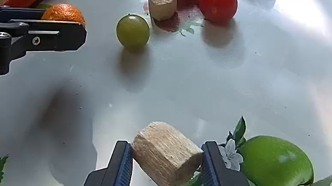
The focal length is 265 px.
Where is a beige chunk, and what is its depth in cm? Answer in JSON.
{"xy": [167, 161], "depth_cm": 10.9}
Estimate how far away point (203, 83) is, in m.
0.182
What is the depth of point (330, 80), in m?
0.167
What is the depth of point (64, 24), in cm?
15.4
